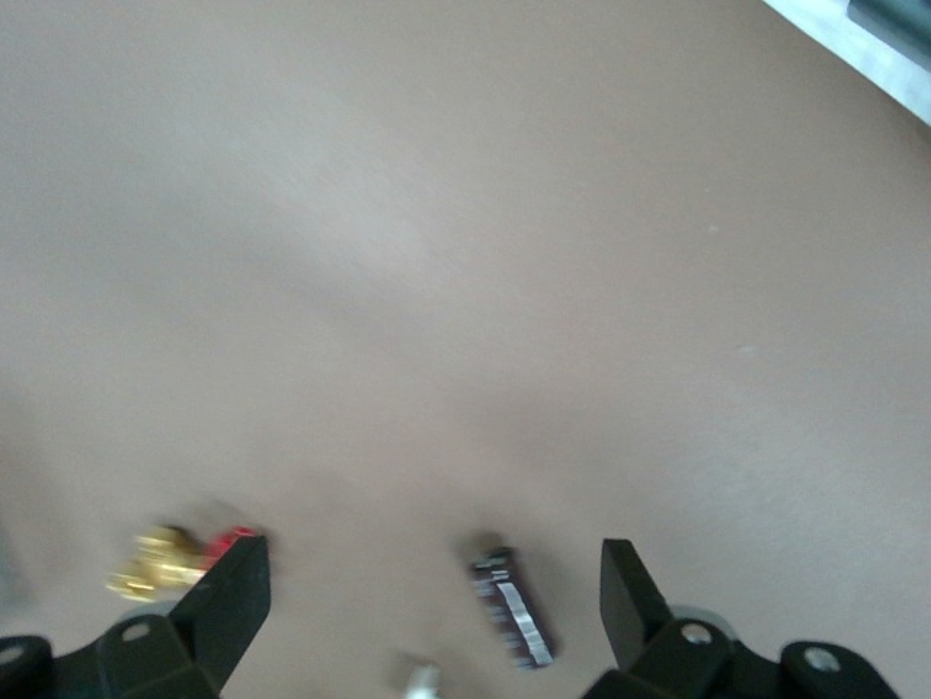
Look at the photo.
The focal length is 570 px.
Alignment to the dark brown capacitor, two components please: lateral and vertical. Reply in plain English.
Needs 2.8cm right and 8.1cm down to point at the dark brown capacitor.
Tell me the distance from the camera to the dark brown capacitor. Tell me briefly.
It's about 31.3cm away.
